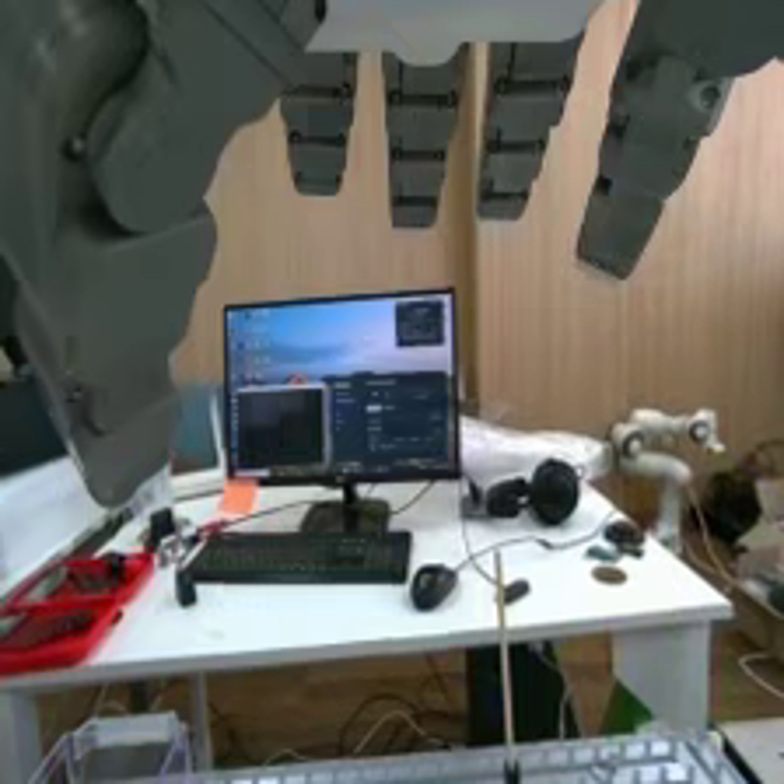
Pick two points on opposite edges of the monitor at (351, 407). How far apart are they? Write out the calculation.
Real size ≈ 52.0 cm
Opposite edges: (225, 407), (456, 407)
Size in the image = 456 − 225 = 231 px
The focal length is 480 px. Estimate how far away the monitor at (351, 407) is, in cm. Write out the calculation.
Distance from the camera = focal length × real size ÷ size in the image = 480 × 52.0 ÷ 231 = 108.1 cm
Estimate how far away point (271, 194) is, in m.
2.503
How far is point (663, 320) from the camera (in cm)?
259.4
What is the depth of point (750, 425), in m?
2.671
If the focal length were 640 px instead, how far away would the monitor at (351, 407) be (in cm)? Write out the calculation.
Distance from the camera = focal length × real size ÷ size in the image = 640 × 52.0 ÷ 231 = 144.1 cm
